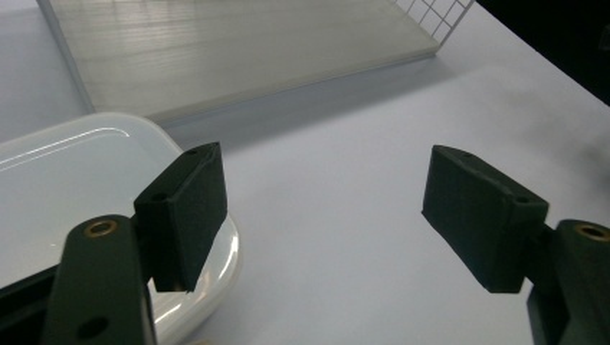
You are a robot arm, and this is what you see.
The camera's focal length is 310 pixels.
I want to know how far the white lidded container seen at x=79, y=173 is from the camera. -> about 6.8 inches
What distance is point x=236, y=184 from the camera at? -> about 8.9 inches
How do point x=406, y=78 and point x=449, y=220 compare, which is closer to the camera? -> point x=449, y=220
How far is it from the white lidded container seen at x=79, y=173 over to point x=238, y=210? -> about 3.7 inches
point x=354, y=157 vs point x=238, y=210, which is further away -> point x=354, y=157
